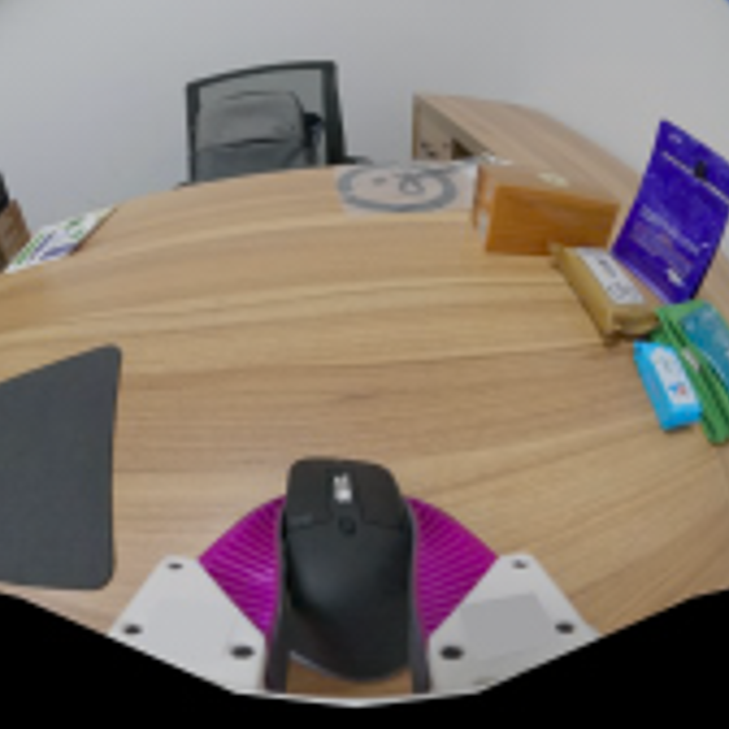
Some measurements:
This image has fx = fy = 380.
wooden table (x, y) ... x=349, y=336
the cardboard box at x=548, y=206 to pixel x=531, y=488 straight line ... 0.271 m
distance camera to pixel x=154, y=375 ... 0.260 m
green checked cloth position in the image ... not visible
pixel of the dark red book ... not in view
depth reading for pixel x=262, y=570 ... 0.096 m
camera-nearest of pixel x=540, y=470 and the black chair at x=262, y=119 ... pixel x=540, y=470
